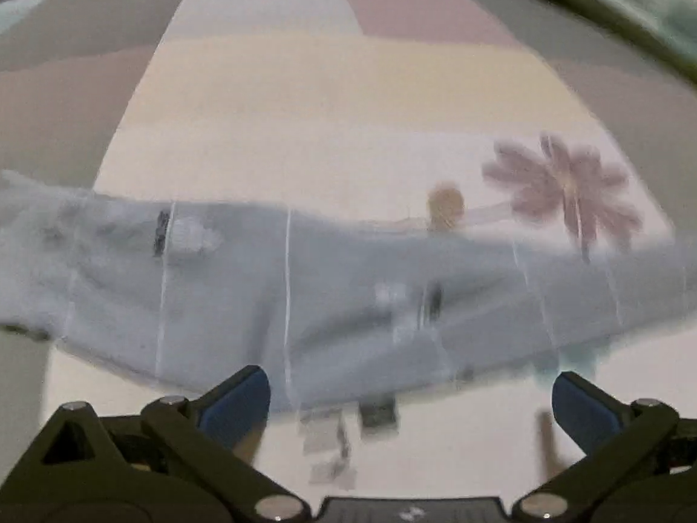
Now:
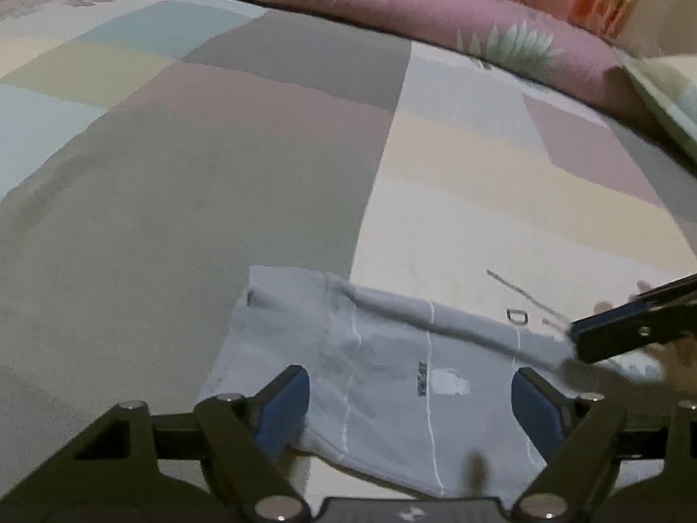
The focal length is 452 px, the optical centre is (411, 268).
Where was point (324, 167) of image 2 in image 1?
[62, 145]
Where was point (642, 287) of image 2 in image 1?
[502, 152]
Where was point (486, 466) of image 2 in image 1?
hidden
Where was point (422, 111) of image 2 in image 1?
[196, 30]
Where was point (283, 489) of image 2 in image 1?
on the gripper
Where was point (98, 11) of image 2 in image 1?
out of view
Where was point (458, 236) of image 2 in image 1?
[218, 168]
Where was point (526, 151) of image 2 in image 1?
[331, 32]
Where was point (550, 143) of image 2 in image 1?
[367, 14]
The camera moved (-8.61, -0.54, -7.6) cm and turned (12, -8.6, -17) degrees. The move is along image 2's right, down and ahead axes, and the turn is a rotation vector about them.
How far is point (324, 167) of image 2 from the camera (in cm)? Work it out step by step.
Same point in image 1: (62, 145)
Lens distortion: too large to triangulate
Estimated depth ≈ 31.8 cm
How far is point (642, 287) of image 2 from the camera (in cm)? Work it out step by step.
Same point in image 1: (502, 152)
Lens distortion: too large to triangulate
Estimated depth ≈ 34.3 cm
